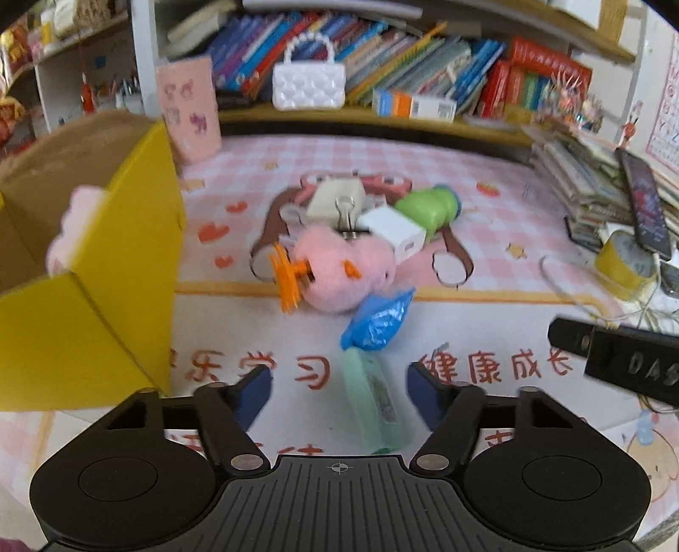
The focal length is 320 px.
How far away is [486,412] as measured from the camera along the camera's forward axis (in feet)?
0.278

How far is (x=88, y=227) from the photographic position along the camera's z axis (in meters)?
0.112

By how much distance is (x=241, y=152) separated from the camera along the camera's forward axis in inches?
17.46

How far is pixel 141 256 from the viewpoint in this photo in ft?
0.572

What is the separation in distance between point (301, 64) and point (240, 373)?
490 mm

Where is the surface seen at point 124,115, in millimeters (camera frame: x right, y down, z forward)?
(-341, -277, 351)

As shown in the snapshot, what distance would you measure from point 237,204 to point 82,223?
17.6 centimetres

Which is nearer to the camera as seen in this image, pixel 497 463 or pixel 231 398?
pixel 497 463

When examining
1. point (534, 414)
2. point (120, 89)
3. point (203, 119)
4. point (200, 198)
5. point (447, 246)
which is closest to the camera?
point (534, 414)

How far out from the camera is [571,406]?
7.27 inches

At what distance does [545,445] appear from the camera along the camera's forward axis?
0.058 metres

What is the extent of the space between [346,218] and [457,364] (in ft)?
0.486

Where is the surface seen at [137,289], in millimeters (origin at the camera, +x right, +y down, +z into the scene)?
(-122, -2, 161)

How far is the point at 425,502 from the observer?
0.048 m

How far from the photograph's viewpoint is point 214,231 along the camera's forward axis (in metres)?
0.302

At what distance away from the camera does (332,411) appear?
0.609 feet

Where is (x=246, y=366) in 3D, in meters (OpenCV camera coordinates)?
(-0.064, 0.050, 0.203)

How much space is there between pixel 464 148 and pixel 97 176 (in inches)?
22.81

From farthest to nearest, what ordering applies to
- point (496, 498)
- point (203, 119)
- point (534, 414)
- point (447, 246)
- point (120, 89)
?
point (120, 89)
point (203, 119)
point (447, 246)
point (534, 414)
point (496, 498)

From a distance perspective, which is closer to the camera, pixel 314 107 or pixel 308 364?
pixel 308 364

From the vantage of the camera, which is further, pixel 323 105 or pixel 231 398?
pixel 323 105

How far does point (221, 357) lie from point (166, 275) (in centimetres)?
8.2

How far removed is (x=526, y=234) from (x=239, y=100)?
52.5 centimetres
